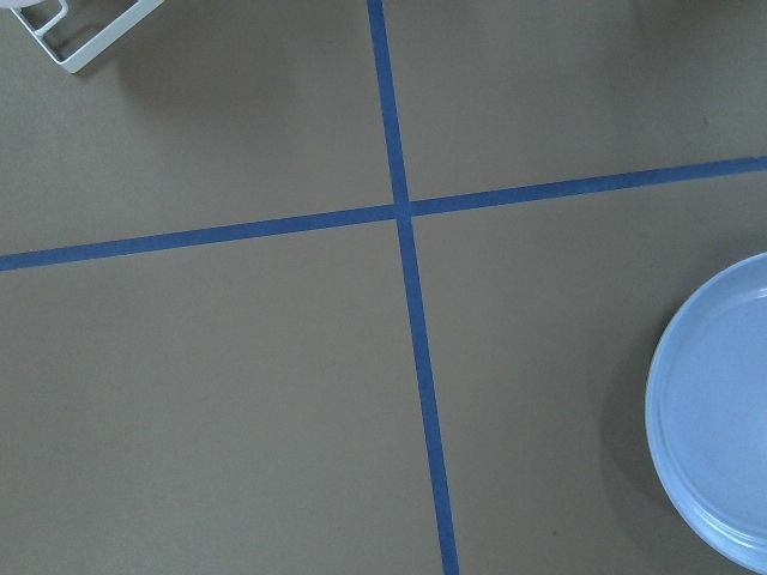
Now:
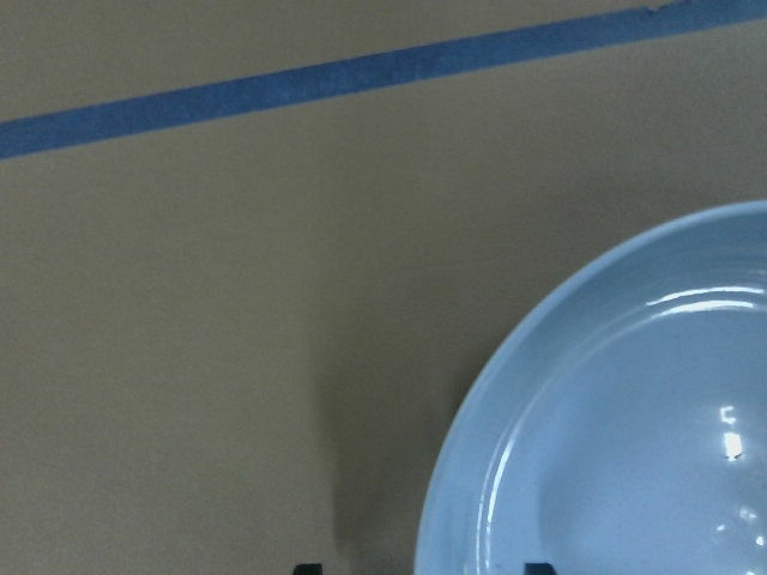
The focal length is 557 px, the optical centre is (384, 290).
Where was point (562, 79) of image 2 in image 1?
[711, 187]
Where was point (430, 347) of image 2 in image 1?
[642, 306]
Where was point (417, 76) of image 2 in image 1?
[643, 182]
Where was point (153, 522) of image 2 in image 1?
[511, 374]
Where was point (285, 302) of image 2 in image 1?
[577, 279]
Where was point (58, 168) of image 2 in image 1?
[485, 214]
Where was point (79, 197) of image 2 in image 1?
[493, 226]
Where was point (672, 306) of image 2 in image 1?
[761, 294]
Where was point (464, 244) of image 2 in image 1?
[661, 260]
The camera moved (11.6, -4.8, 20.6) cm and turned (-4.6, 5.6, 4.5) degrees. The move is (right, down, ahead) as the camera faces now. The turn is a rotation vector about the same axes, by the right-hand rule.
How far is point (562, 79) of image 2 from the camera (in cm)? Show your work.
Match in image 1: (711, 187)
Lens distortion: small
Without the rotation = (711, 187) rotated by (4.6, -5.6, -4.5) degrees = (637, 124)
Parallax in x = 637 - 562 = 75 px
Pixels from centre = 637 - 384 = 253 px
Depth = (focal length * move right - pixels from centre * move ahead) / parallax = (557 * 11.6 - 253 * 20.6) / 75 = (6461.2 - 5211.8) / 75 = 1249.4 / 75 = 16.7 cm
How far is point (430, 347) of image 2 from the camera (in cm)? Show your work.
Match in image 1: (642, 306)
Lens distortion: small
Without the rotation = (642, 306) rotated by (4.6, -5.6, -4.5) degrees = (578, 244)
Parallax in x = 578 - 430 = 148 px
Pixels from centre = 578 - 384 = 194 px
Depth = (focal length * move right - pixels from centre * move ahead) / parallax = (557 * 11.6 - 194 * 20.6) / 148 = (6461.2 - 3996.4) / 148 = 2464.8 / 148 = 16.7 cm
